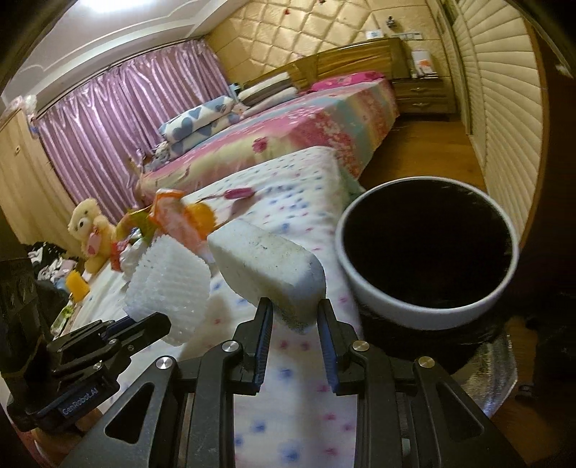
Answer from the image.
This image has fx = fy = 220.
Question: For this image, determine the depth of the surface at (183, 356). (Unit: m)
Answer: 0.166

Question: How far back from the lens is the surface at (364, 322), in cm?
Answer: 17.0

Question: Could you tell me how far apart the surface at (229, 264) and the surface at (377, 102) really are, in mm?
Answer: 1577

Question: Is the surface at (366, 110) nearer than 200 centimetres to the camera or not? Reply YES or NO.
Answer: YES

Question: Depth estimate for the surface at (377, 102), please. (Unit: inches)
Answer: 47.0

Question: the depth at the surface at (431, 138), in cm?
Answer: 128.9

